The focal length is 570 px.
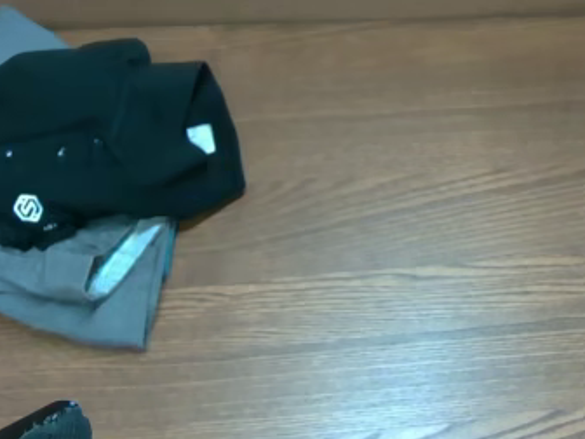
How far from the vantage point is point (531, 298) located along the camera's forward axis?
574 millimetres

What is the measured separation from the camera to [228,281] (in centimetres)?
59.4

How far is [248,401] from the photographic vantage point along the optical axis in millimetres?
533

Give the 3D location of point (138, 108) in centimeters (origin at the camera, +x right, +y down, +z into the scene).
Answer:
(-14.3, -10.4, 55.9)

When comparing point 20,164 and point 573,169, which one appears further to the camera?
point 573,169

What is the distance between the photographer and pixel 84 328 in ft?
1.733

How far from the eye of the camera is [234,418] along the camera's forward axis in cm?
52.6

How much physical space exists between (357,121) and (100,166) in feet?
1.000

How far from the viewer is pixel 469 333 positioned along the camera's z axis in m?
0.558

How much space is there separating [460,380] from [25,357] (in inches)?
16.35

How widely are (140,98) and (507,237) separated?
40.9 centimetres

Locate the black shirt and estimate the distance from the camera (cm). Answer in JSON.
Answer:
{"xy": [84, 136], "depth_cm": 54.3}

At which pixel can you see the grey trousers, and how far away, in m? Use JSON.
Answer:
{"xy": [14, 260], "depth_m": 0.517}

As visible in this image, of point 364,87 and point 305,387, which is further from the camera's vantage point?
point 364,87

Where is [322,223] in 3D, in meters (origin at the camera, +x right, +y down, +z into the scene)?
(0.035, 0.005, 0.623)

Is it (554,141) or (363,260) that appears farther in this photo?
(554,141)

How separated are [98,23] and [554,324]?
666 millimetres

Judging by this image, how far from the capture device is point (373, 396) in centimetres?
53.1

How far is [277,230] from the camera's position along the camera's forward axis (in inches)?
24.45
